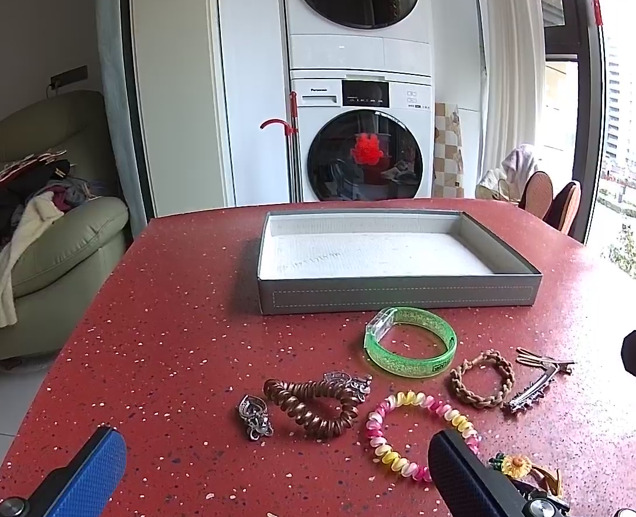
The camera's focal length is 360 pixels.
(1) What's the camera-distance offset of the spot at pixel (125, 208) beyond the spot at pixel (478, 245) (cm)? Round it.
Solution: 67 cm
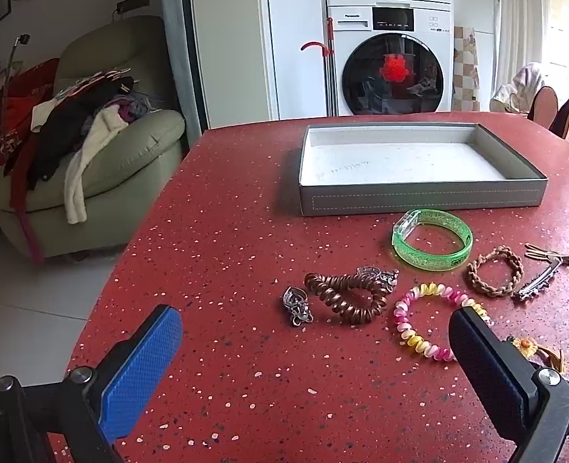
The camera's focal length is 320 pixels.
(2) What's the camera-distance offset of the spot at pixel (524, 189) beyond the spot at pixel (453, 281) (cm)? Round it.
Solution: 5 cm
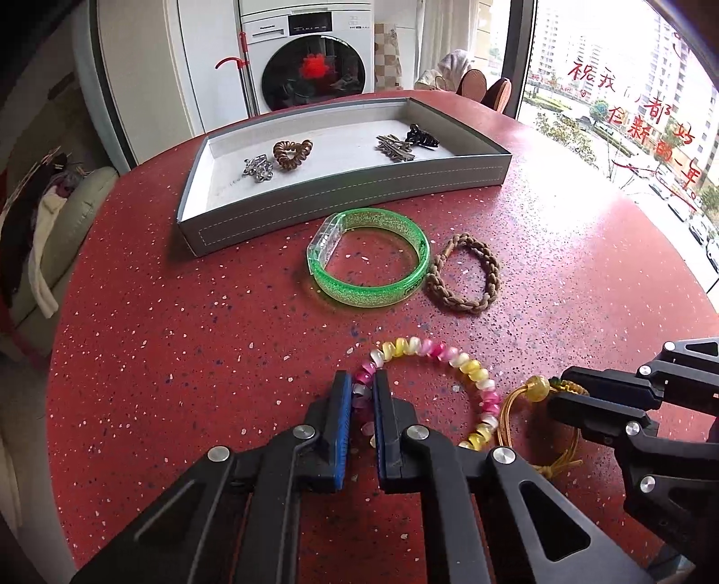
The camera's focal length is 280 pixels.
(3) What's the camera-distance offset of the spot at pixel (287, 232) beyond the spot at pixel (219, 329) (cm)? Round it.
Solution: 4 cm
